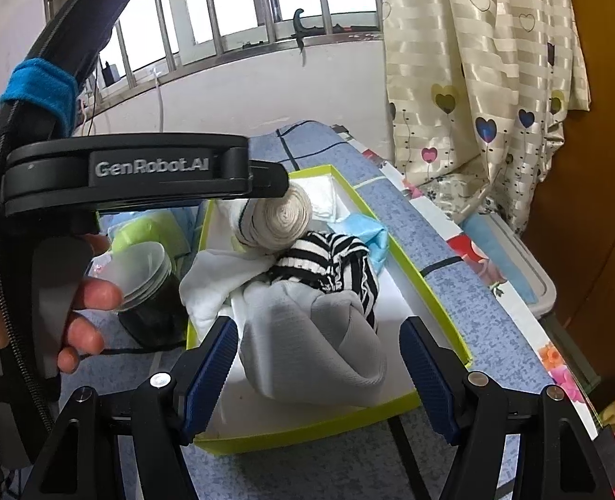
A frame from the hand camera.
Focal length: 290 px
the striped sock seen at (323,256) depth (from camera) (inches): 6.2
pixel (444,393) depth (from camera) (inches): 2.6
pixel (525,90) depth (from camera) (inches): 18.9
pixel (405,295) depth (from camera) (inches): 7.8
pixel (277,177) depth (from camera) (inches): 5.7
